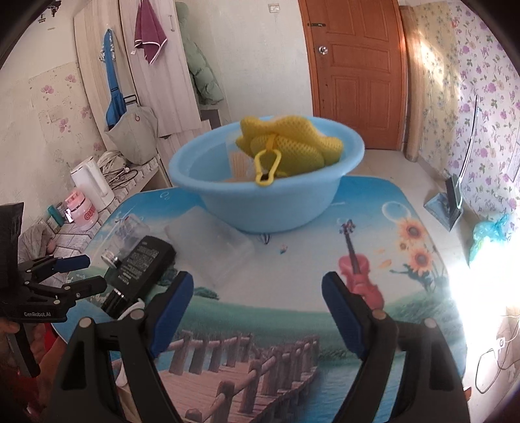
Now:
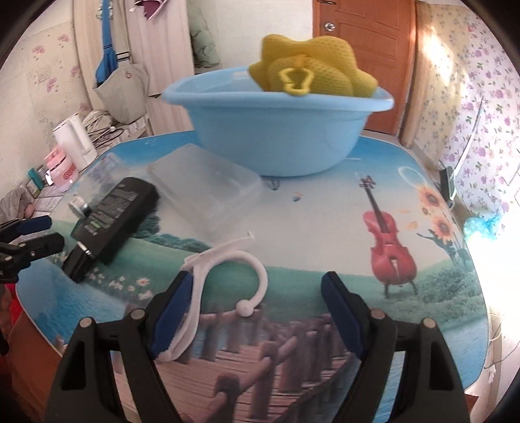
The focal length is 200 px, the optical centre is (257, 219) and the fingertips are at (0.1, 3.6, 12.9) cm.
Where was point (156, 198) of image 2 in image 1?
[174, 254]
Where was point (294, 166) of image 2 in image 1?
[280, 225]
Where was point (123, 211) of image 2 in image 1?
[148, 265]
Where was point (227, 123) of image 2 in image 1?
[220, 201]
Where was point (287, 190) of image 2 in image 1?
[276, 243]
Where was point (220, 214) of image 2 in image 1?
[220, 271]
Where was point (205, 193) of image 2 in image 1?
[209, 254]
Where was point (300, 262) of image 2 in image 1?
[282, 303]
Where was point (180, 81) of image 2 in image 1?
[182, 149]
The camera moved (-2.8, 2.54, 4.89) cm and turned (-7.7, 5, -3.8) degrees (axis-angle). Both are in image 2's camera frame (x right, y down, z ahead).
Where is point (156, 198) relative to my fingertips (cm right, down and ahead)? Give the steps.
In image 1: (174, 254)
Lens distortion: too large to triangulate
Depth ≈ 17.6 cm
Right of the camera ≈ -9.8 cm
Down from the camera ≈ -2.1 cm
Offset = (right, down, depth) − fingertips = (-9.8, -2.1, 17.6) − (0.1, 3.6, 12.9) = (-9.9, -5.7, 4.7) cm
Between the fingers? no
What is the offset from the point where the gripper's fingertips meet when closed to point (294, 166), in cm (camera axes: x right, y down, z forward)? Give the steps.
In image 1: (280, 225)
Lens distortion: small
With the camera's turn undone = (280, 225) rotated by (7.7, -5, 3.8) degrees = (263, 199)
Shift in y = 199 − 166 = 33 px
Pixels from centre = 199 − 219 = -20 px
Depth = (focal length × move down − pixels from centre × move ahead) / shift = (200 × 2.54 − (-20) × 4.89) / 33 = (508 − (-97.8)) / 33 = 605.8 / 33 = 18.4 cm
Right of the camera ≈ 3.5 cm
Down from the camera ≈ -5.1 cm
Offset = (right, down, depth) − fingertips = (3.5, -5.1, 18.4) − (0.1, 3.6, 12.9) = (3.4, -8.7, 5.5) cm
Between the fingers? no
